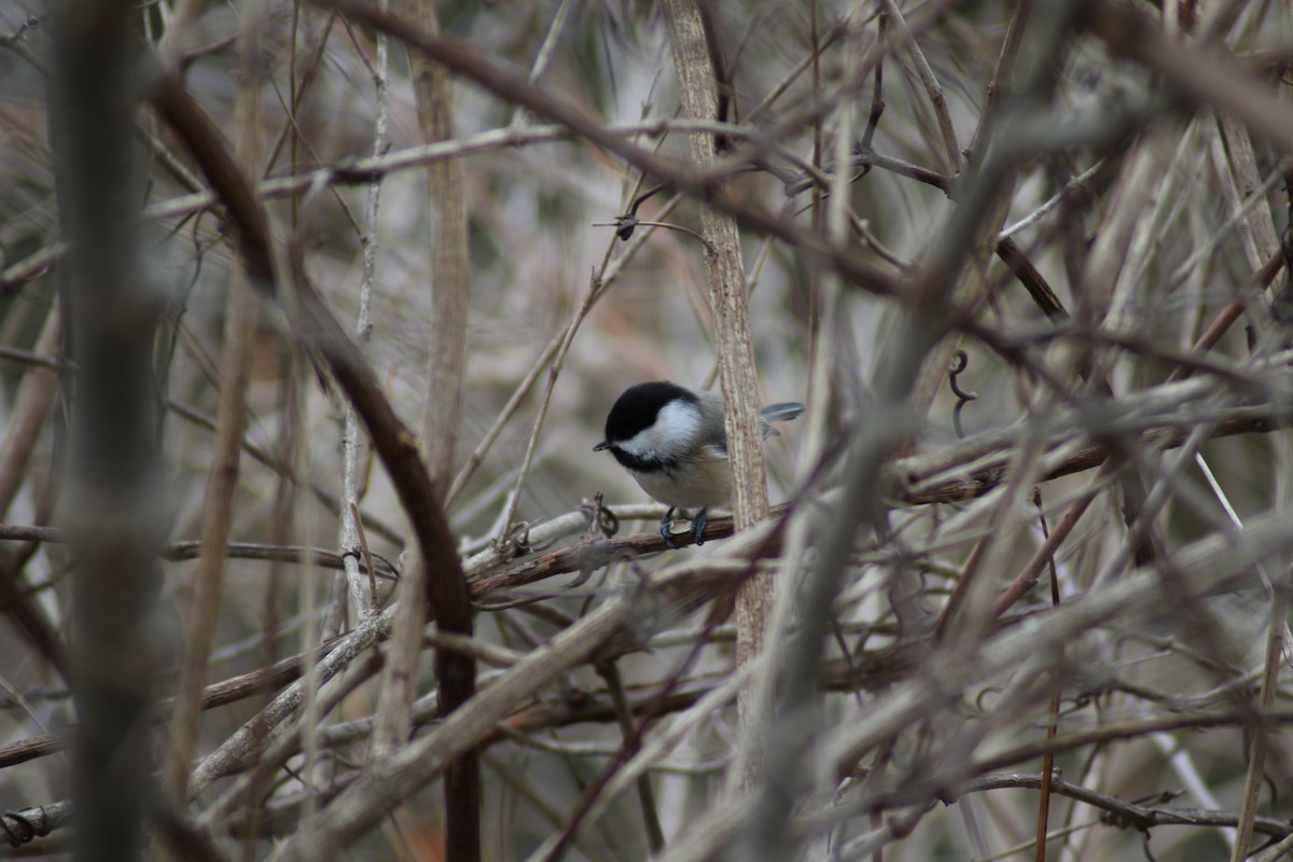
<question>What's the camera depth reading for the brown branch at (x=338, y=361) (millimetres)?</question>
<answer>About 411 mm</answer>
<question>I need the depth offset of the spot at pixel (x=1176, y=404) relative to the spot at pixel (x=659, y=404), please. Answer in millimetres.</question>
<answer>About -336 mm</answer>
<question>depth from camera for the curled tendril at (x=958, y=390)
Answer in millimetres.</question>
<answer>About 539 mm</answer>
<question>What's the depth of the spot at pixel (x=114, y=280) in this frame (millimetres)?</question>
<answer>About 350 mm</answer>
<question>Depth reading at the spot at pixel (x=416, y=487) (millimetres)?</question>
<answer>About 429 mm</answer>
